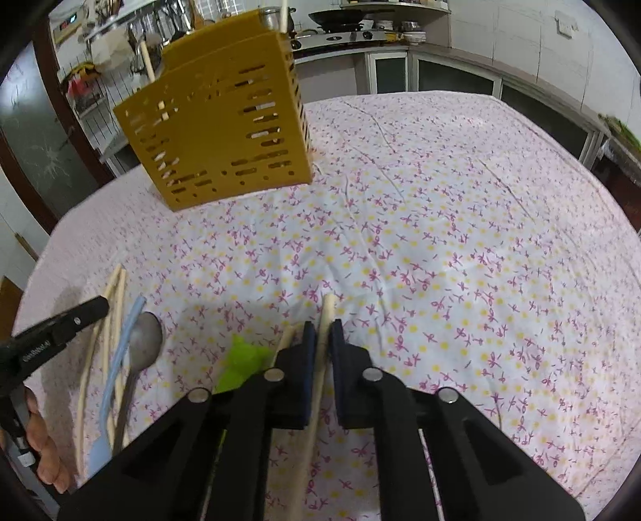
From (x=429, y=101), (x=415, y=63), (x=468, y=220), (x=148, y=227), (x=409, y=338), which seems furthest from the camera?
(x=415, y=63)

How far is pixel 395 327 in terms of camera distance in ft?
0.39

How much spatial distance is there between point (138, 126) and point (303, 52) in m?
0.97

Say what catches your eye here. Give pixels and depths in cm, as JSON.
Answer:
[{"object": "blue utensil", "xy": [120, 345], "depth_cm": 12.8}]

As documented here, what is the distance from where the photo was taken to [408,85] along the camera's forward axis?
106.5 centimetres

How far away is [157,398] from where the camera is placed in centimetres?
11.0

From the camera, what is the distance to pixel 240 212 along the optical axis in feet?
0.63

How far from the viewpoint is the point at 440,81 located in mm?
914

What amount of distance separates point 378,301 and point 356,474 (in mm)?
91

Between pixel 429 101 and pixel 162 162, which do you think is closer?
pixel 162 162

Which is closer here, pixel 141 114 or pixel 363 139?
pixel 141 114

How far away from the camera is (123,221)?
0.755ft

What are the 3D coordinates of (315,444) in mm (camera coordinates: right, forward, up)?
(-3, 92, -84)

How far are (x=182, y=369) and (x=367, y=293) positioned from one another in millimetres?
118

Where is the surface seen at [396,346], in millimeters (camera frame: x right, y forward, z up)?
(37, 113, -41)

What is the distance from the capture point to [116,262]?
0.621 ft

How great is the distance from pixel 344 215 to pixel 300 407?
12.9 centimetres

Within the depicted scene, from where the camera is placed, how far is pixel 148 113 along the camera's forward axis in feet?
0.43
